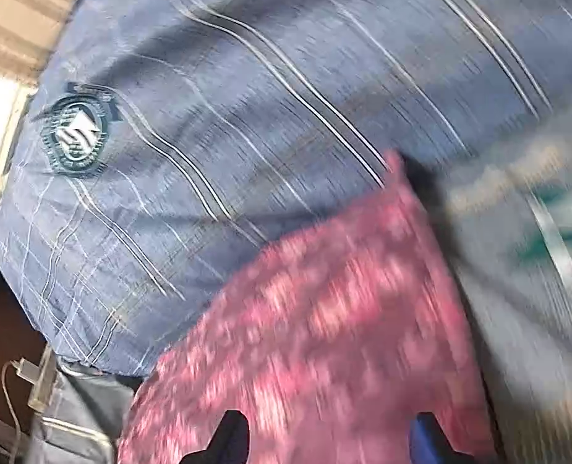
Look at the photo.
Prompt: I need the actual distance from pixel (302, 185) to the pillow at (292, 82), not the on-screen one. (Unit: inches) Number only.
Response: 3.8

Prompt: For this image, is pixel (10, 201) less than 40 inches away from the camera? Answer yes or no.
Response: Yes

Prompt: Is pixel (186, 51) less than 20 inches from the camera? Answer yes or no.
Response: Yes

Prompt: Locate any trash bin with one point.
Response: No trash bin in this image

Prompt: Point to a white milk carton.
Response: No white milk carton in view

